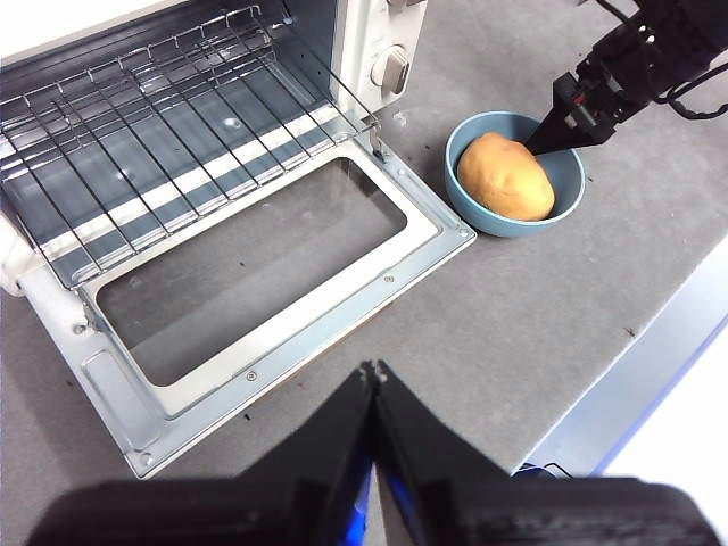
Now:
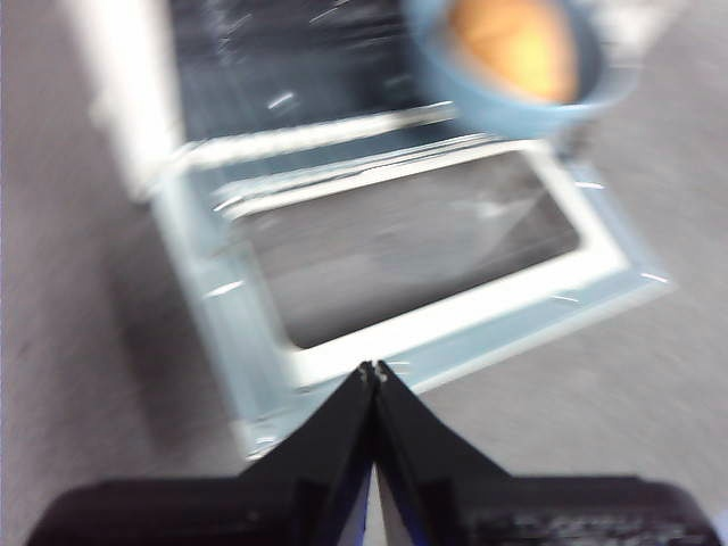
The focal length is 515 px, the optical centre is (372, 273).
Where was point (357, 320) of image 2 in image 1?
[222, 343]
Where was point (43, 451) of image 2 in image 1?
out of view
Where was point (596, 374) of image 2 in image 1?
[430, 329]
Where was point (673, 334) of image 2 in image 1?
[492, 278]
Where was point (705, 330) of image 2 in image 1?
[519, 266]
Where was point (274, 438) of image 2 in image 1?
[150, 460]
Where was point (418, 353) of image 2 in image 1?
[260, 360]
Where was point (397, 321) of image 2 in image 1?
[240, 340]
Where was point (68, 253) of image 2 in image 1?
out of view
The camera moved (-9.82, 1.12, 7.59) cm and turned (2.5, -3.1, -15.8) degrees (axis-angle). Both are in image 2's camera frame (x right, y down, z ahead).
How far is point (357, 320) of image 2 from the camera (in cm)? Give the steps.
Match in image 1: (222, 343)
Lens distortion: small
Corrected for the turn = (222, 343) rotated by (-2.5, 3.1, 15.8) degrees = (235, 325)
Parallax in x = 235 − 357 = -122 px
Pixels from centre = 235 − 372 = -137 px
Depth = (focal length × move right − pixels from centre × move ahead) ÷ parallax = (515 × (-9.82) − (-137) × 7.59) ÷ (-122) = (-5057.3 − (-1039.83)) ÷ (-122) = -4017.47 ÷ (-122) = 32.9 cm
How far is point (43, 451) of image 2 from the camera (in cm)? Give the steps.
Match in image 1: out of view, so can't triangulate
Depth ≈ 25.7 cm
